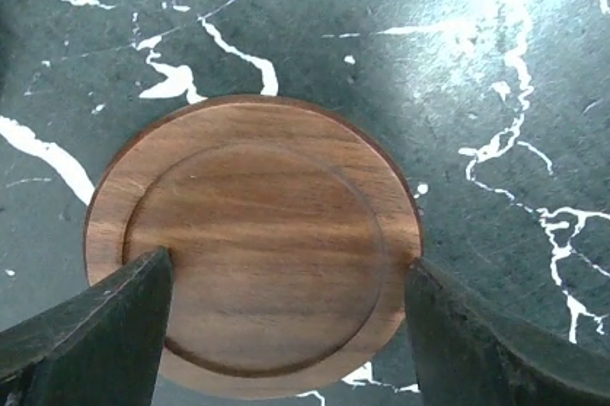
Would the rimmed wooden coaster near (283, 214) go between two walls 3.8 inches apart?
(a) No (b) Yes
b
